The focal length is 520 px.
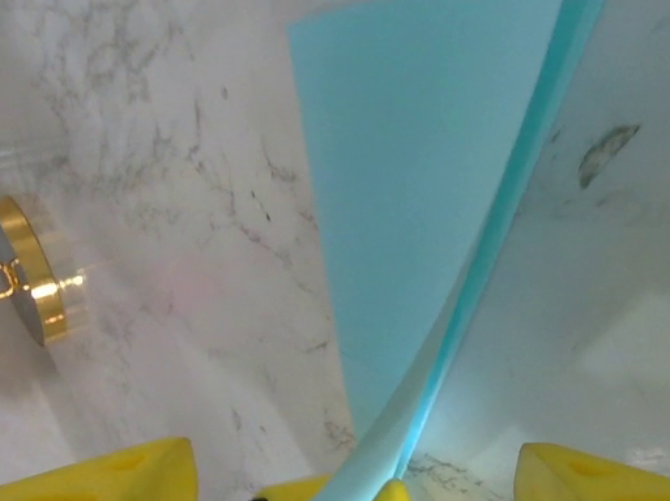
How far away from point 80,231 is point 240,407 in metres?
0.193

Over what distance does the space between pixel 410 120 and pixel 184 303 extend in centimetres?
18.0

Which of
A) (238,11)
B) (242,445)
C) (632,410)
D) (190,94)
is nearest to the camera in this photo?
(632,410)

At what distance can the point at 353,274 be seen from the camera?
0.158 meters

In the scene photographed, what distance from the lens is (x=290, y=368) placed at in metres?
0.205

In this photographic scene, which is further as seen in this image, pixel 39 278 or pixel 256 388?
pixel 39 278

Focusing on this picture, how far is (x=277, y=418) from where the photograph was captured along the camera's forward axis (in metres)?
0.229

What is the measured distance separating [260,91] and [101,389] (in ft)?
1.371

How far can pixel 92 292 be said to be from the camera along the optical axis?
15.51 inches

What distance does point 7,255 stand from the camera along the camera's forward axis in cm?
50.3

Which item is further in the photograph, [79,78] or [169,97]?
[79,78]

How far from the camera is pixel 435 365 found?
144mm

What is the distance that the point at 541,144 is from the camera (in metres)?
0.102

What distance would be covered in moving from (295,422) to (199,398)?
100mm

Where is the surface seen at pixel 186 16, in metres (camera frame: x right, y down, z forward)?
(-0.052, -0.081, 0.182)

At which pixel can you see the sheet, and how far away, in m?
[421,213], 0.131 m

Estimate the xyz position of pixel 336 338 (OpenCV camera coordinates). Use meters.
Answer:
(0.001, 0.030, 0.176)

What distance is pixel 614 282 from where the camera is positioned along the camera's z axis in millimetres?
99
